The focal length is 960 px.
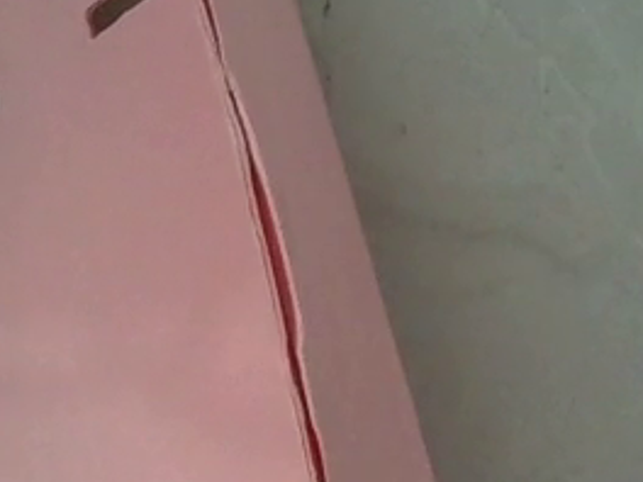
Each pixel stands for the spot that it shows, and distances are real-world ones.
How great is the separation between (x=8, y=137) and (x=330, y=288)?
0.306 feet

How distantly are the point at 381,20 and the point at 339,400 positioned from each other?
74 mm

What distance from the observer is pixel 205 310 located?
0.525 ft

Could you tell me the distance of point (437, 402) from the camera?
0.473ft

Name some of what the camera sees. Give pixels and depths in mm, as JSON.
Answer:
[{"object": "sheet", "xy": [88, 393], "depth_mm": 168}]

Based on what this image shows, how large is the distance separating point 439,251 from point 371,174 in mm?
17

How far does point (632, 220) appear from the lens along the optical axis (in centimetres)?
13.7

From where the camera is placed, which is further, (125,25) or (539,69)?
(125,25)

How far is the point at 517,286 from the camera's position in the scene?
0.467 ft

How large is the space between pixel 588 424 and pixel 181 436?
2.63 inches

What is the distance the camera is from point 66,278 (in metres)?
0.172

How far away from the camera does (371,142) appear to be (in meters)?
0.155

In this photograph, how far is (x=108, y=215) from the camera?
17.0 centimetres

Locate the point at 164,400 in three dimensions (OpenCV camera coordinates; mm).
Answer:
(-26, 27, 161)

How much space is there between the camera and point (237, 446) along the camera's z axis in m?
0.154

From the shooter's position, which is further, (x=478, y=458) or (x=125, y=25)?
(x=125, y=25)

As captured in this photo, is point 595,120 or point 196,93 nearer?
point 595,120

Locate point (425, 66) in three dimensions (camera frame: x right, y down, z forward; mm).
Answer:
(16, -27, 153)
